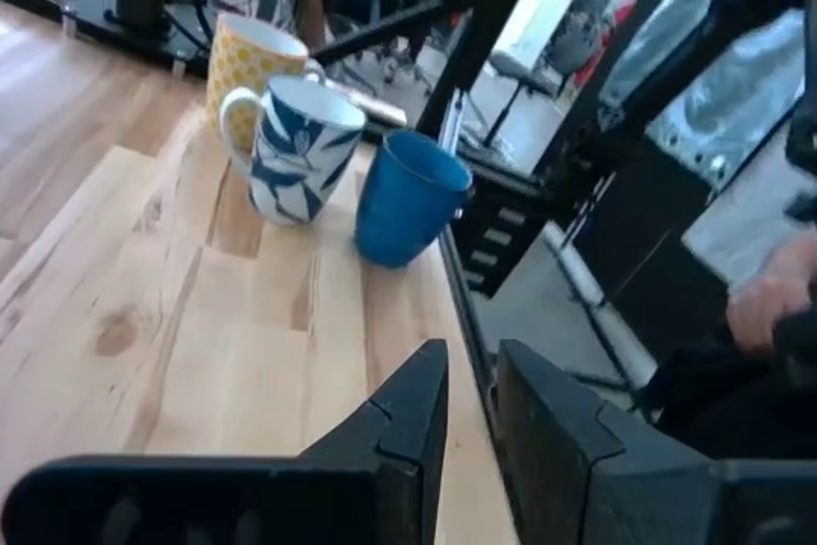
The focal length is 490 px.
- Of the leaf-patterned white mug at (300, 149) and the tan mug at (250, 61), which would the gripper's fingertips have to travel farther to reach?
= tan mug
- In the frame, are the jaws right or left of the blue mug at (407, 197)?
= right
- If the gripper were moved 20cm forward, would its fingertips stop short of the blue mug at (407, 197)? Answer yes or no.
= Yes.
- Which way, up or down in the image, would the tan mug at (250, 61) have to slide to end up at the blue mug at (407, 197)?
= down
